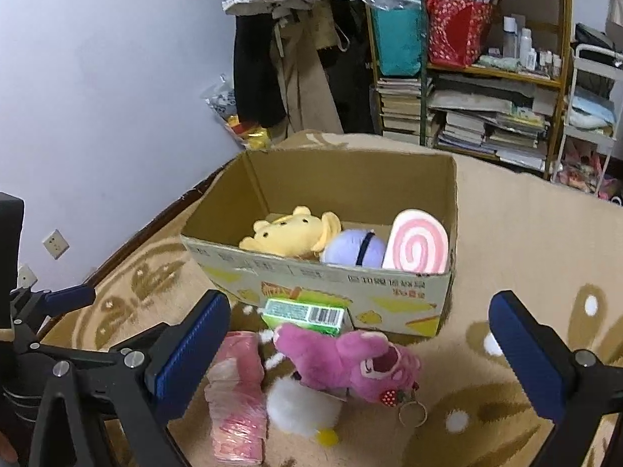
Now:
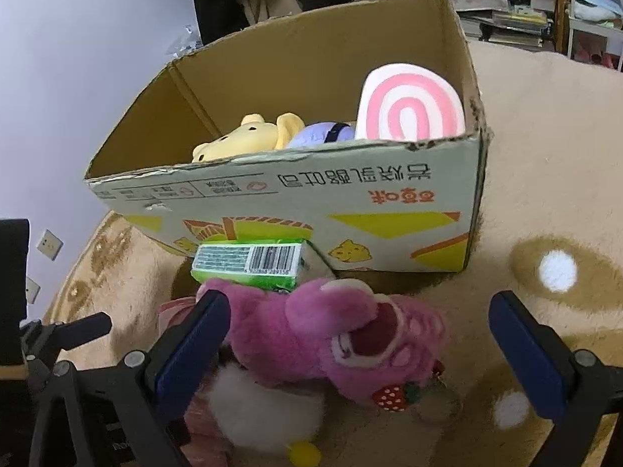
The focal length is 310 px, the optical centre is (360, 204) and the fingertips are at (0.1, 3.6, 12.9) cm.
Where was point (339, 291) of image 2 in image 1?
[372, 337]
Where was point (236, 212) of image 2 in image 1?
[308, 286]
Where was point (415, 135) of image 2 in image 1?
[419, 259]
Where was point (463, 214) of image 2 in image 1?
[438, 306]
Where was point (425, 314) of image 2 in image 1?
[411, 356]
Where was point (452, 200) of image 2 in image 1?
[433, 299]
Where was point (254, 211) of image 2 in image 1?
[321, 288]
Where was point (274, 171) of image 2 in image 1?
[347, 273]
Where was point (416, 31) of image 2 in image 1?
[430, 183]
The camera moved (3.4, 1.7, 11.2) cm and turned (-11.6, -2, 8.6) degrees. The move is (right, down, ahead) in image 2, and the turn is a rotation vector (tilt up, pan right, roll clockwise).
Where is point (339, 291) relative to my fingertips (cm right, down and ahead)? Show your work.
In image 1: (372, 337)
Lens distortion: small
With the camera's turn undone = (372, 337) rotated by (11.6, 2, -8.6) degrees = (396, 264)
Parallax in x = 396 - 339 = 57 px
Pixels from centre = 396 - 360 = 36 px
Depth = (focal length * move right - pixels from centre * move ahead) / parallax = (310 * 3.4 - 36 * 11.2) / 57 = (1054 - 403.2) / 57 = 650.8 / 57 = 11.4 cm
Right of the camera = (x - centre x) * depth / focal length = (339 - 360) * 11.4 / 310 = -0.8 cm
Down from the camera = (y - centre y) * depth / focal length = (291 - 204) * 11.4 / 310 = 3.2 cm
Offset = (right, down, depth) - fingertips = (-0.8, 3.2, 11.4) - (0.1, 3.6, 12.9) = (-0.9, -0.4, -1.5) cm
Between the fingers? yes
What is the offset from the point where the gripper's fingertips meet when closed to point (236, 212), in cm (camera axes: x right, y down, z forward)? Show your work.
In image 1: (308, 286)
Lens distortion: small
With the camera's turn undone = (308, 286) rotated by (11.6, 2, -8.6) degrees = (328, 227)
Parallax in x = 328 - 236 = 92 px
Pixels from centre = 328 - 360 = -32 px
Depth = (focal length * move right - pixels from centre * move ahead) / parallax = (310 * 3.4 - (-32) * 11.2) / 92 = (1054 - (-358.4)) / 92 = 1412.4 / 92 = 15.4 cm
Right of the camera ≈ -6.5 cm
Down from the camera ≈ 0.4 cm
Offset = (right, down, depth) - fingertips = (-6.5, 0.4, 15.4) - (0.1, 3.6, 12.9) = (-6.6, -3.2, 2.5) cm
Between the fingers? no
